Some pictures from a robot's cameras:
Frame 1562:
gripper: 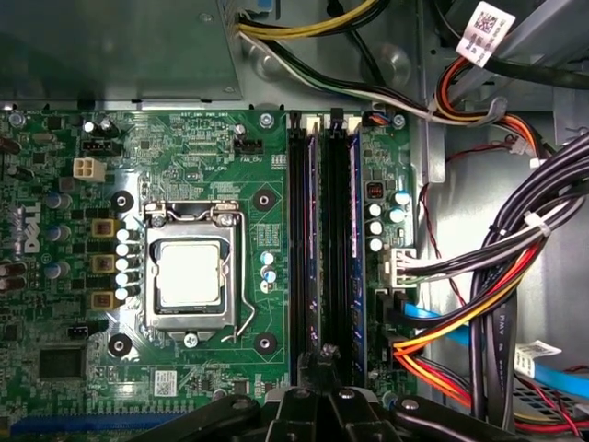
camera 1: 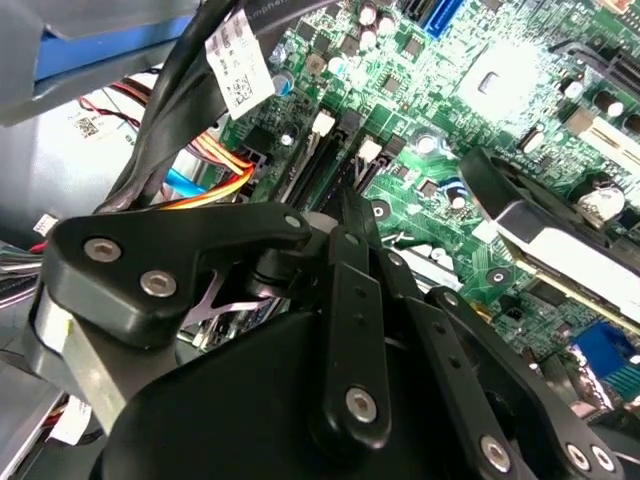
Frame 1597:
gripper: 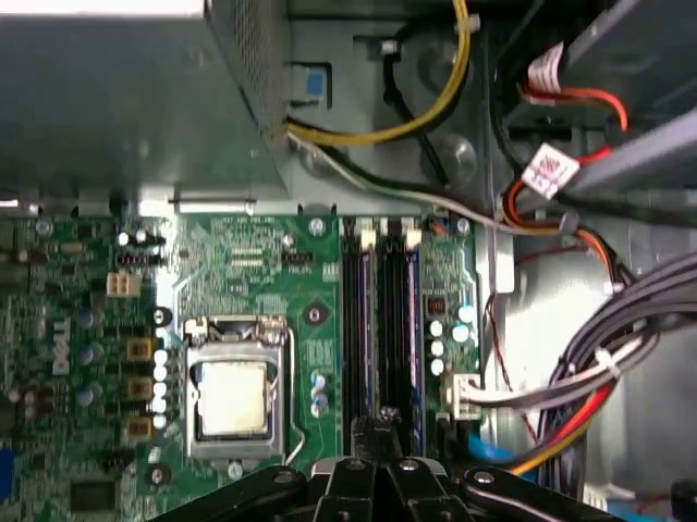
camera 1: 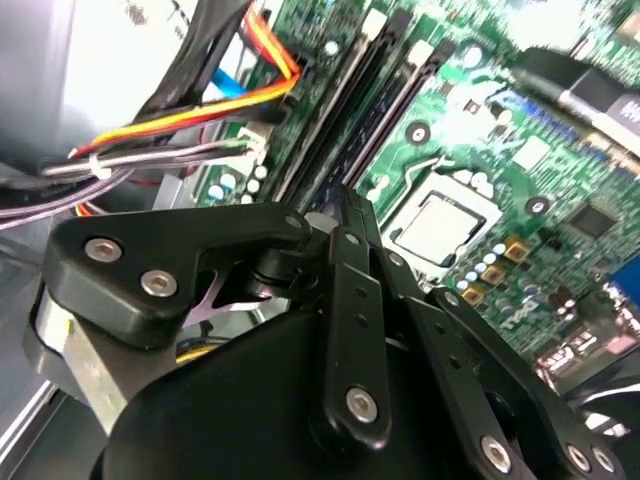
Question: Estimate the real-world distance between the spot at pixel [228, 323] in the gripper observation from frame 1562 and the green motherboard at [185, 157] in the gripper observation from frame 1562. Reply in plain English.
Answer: My estimate is 9.1cm.

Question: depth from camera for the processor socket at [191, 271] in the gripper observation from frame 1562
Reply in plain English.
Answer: About 18.7cm from the camera.

